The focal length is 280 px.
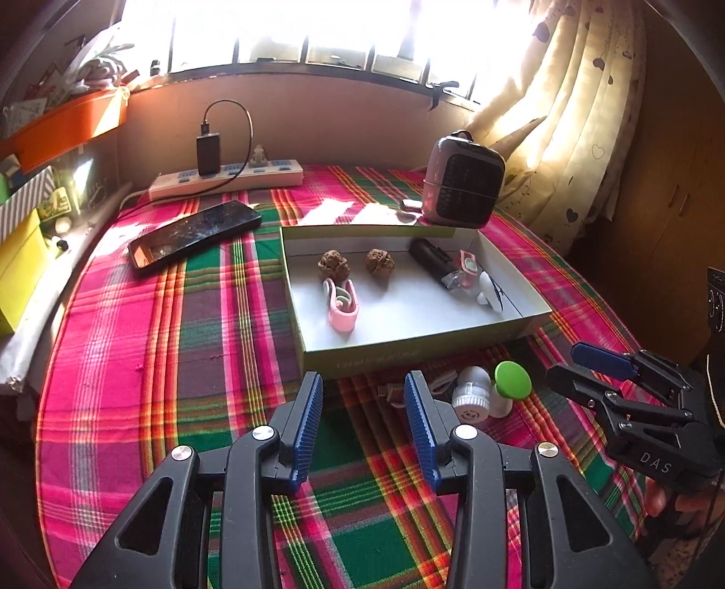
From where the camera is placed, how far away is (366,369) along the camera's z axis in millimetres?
184

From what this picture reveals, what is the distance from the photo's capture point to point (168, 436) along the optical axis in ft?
0.426

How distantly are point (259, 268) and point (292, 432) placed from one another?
20.4cm

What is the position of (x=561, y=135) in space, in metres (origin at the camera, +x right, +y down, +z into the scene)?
(0.562, -0.487, 0.523)

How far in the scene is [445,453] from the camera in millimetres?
72

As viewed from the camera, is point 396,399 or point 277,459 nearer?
point 277,459

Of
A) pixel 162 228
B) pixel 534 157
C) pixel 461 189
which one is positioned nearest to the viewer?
pixel 162 228

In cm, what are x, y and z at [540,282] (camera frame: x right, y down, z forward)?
(25.3, -3.7, 33.9)

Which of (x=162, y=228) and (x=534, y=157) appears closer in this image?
(x=162, y=228)

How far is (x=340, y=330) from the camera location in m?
0.214

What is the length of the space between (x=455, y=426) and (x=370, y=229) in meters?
0.232

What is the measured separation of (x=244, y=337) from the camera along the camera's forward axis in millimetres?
195

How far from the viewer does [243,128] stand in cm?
43.3

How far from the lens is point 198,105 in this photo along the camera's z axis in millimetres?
361

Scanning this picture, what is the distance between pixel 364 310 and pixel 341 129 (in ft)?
1.533

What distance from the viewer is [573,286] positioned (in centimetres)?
36.4

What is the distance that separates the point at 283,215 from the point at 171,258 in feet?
0.493

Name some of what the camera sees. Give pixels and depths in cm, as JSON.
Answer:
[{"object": "shallow green-and-white box", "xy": [407, 351], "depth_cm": 18.5}, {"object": "charger", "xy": [208, 154], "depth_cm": 33.1}, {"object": "phone", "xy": [195, 234], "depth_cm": 25.8}, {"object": "green-topped white knob", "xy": [511, 381], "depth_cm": 17.2}, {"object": "small heater", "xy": [461, 181], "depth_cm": 33.8}, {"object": "black cylinder", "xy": [430, 261], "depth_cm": 28.4}]
